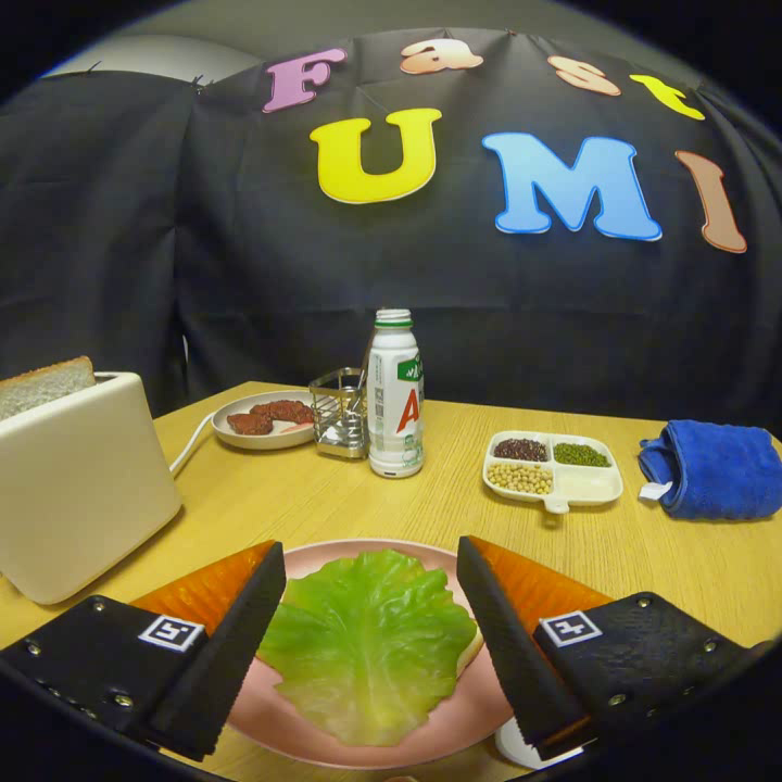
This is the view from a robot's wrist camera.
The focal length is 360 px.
the white bottle width across:
2.2 in.
the white bottle depth estimate:
13.8 in.
